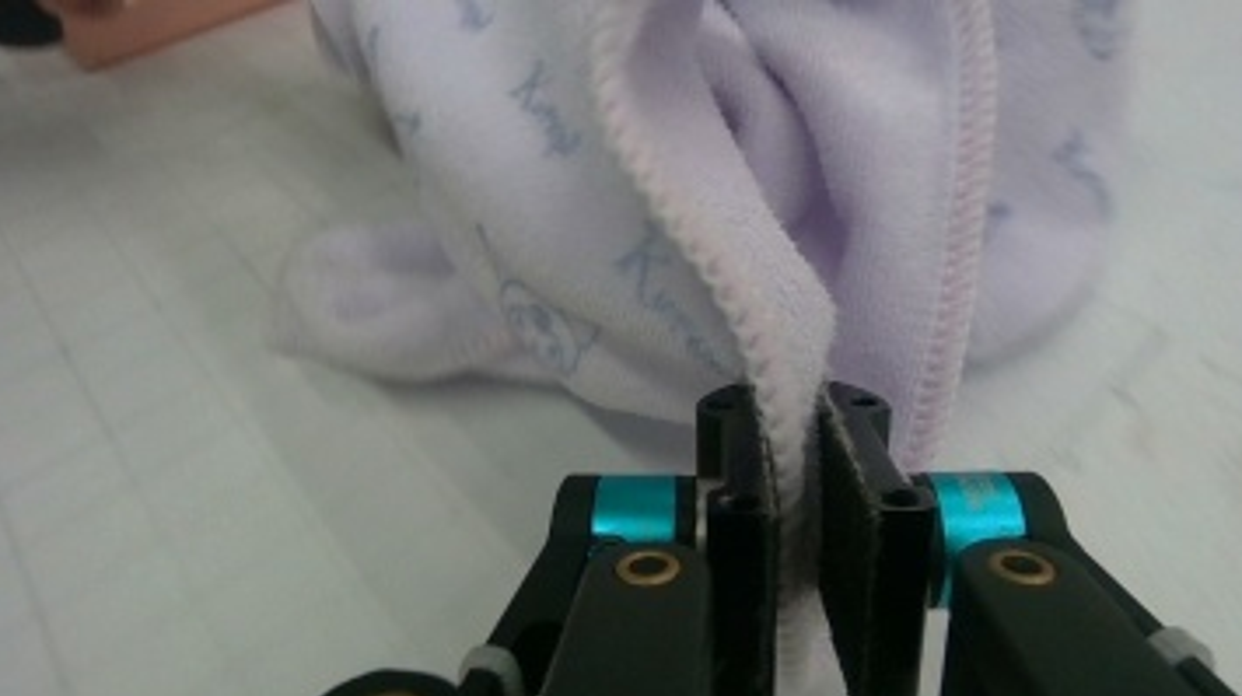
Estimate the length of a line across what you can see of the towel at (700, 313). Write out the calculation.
True size ≈ 19.4 cm
Edge pixels: (278, 313), (1061, 313)
Size in pixels = 1061 − 278 = 783 px
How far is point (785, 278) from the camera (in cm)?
10.0
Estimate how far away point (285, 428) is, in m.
0.17
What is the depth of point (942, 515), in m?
0.08
